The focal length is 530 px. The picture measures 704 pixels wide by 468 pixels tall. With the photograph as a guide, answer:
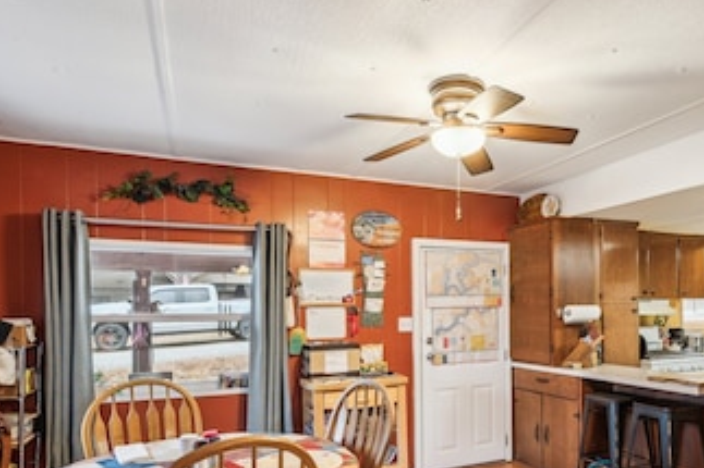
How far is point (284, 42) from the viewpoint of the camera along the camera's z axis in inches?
93.3

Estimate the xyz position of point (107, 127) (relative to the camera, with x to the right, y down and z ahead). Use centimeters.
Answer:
(-137, -58, 356)

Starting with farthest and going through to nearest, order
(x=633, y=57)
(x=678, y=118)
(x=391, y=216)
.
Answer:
(x=391, y=216)
(x=678, y=118)
(x=633, y=57)

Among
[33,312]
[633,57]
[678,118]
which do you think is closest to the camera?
[633,57]

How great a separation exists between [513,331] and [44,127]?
363 centimetres

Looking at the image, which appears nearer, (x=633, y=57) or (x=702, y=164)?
(x=633, y=57)

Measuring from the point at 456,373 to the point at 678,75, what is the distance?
2.88 meters

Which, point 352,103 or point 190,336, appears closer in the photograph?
point 352,103

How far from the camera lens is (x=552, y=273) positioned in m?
4.06

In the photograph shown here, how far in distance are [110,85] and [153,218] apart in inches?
49.3

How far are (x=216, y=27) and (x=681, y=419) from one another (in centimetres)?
324

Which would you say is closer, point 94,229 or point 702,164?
point 702,164

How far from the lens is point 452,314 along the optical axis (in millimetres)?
4459

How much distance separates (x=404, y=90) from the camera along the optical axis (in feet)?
8.96

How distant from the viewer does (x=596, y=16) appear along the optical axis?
1.97 m

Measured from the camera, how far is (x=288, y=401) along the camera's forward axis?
3.80m

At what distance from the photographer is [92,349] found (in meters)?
3.71

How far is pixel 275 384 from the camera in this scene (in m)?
3.78

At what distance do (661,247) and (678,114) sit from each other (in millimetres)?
2552

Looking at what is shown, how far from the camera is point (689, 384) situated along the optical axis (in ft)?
9.06

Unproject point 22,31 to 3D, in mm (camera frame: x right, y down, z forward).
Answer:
(-1218, -740, 2452)

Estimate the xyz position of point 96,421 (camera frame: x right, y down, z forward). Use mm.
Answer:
(-1164, 909, 2631)

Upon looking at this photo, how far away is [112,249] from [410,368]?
2.34 metres
